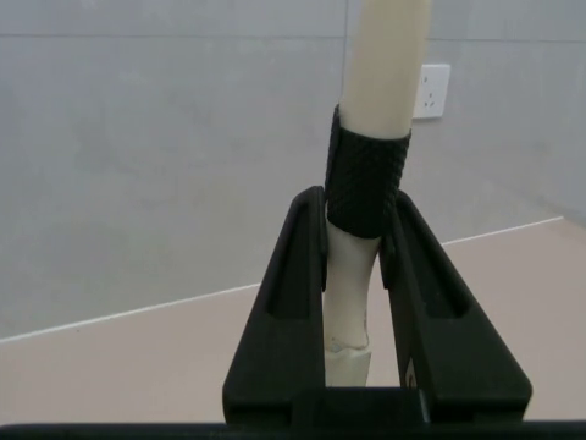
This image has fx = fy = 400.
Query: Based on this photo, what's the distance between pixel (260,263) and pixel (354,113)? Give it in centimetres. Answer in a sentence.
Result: The real-world distance between pixel (260,263) and pixel (354,113) is approximately 54.1cm.
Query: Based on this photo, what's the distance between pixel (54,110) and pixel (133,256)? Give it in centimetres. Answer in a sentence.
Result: The real-world distance between pixel (54,110) and pixel (133,256) is approximately 19.6cm.
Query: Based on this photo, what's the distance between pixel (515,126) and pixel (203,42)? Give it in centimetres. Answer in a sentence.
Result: The real-world distance between pixel (515,126) and pixel (203,42) is approximately 55.2cm.
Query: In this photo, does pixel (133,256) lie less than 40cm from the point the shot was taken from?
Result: no
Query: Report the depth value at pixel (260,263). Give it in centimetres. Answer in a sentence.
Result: Pixel (260,263) lies at roughly 61.5cm from the camera.
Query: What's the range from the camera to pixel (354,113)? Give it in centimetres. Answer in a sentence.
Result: Pixel (354,113) is at a depth of 8.5cm.
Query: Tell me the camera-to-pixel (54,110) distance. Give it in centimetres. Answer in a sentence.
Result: Pixel (54,110) lies at roughly 43.8cm from the camera.
